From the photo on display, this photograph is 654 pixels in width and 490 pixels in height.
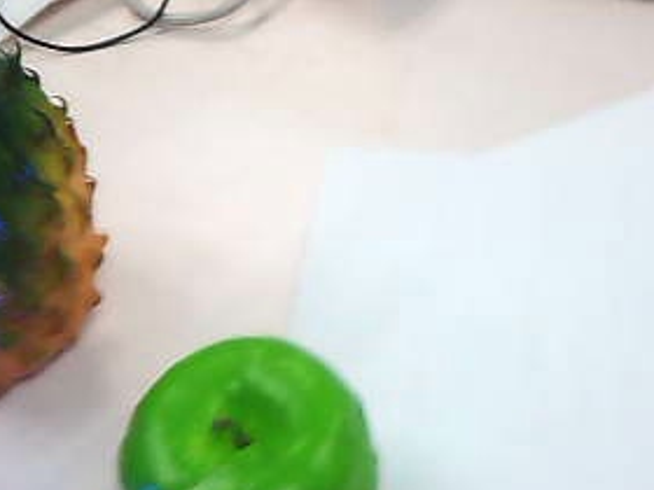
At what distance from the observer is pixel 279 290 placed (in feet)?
1.451

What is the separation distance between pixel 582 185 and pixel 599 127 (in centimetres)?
4.6

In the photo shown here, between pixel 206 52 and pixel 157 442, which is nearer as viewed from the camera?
pixel 157 442

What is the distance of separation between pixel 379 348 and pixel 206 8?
0.927 feet

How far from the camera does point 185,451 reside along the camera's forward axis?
0.995ft

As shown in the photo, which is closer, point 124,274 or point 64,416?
point 64,416

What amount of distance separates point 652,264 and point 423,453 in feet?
0.451

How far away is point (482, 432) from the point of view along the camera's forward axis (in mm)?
387

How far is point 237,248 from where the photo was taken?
46.1 cm

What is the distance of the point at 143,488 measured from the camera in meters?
0.304

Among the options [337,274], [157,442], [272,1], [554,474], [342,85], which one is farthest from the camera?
[272,1]

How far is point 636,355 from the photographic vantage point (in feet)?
1.354

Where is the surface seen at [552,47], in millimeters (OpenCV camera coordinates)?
(120, -105, 573)

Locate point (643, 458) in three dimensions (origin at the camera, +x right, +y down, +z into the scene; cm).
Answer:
(10.9, 7.4, 37.8)

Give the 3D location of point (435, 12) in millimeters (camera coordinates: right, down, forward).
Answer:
(61, -132, 603)

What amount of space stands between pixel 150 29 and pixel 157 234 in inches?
7.02

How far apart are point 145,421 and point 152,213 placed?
180 millimetres

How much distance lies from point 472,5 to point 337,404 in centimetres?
35.5

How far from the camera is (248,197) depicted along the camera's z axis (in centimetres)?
48.6

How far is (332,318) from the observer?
42.9 centimetres

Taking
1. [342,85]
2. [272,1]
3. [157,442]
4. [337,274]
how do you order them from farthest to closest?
[272,1] > [342,85] > [337,274] > [157,442]

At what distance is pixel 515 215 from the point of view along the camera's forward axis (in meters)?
0.472

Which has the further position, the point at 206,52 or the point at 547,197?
the point at 206,52
